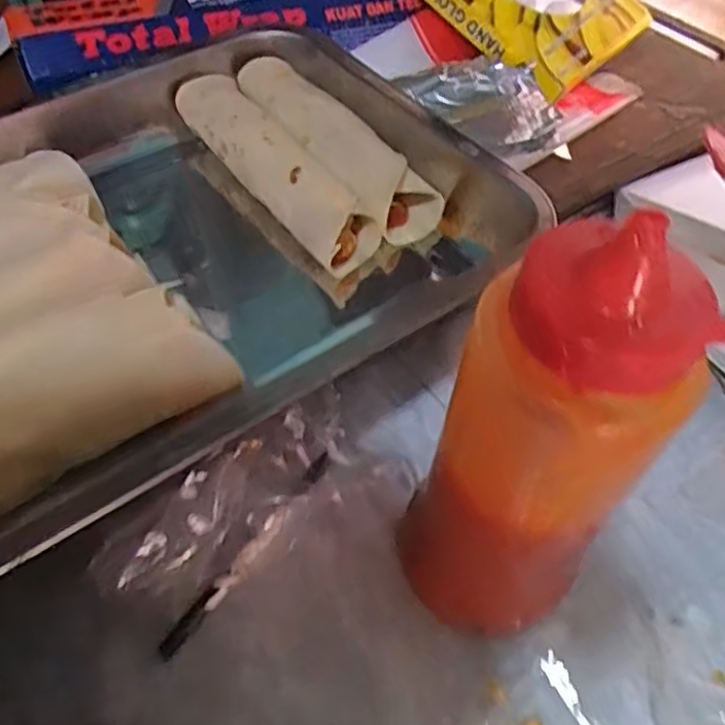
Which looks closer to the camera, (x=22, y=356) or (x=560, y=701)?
(x=22, y=356)

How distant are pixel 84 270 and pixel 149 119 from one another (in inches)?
6.17

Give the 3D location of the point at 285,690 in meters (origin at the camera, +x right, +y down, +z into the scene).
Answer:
(-0.035, 0.151, 0.313)

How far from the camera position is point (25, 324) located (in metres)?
0.292

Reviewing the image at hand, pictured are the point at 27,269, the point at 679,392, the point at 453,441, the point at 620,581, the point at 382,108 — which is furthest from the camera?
the point at 382,108

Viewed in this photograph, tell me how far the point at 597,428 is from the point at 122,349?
19.8cm

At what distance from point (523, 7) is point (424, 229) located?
19.0 cm

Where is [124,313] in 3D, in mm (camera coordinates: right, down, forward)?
(-108, -22, 307)

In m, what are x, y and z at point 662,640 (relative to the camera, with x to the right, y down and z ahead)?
(0.148, 0.137, 0.334)

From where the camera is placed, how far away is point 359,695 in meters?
0.308

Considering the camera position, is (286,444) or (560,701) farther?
(286,444)

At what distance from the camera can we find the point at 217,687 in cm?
31.4

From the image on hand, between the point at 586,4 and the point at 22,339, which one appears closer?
the point at 22,339

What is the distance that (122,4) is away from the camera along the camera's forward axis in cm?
43.4

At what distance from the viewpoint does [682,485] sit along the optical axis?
1.275 feet

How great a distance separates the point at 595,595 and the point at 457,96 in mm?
316

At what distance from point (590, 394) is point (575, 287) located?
0.104ft

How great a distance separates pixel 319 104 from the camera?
0.389m

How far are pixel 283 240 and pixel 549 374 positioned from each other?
0.227 metres

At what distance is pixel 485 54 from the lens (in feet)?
1.484

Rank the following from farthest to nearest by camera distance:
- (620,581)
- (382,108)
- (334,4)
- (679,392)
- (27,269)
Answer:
1. (334,4)
2. (382,108)
3. (620,581)
4. (27,269)
5. (679,392)

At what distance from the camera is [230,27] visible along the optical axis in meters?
0.429

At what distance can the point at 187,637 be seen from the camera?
322mm
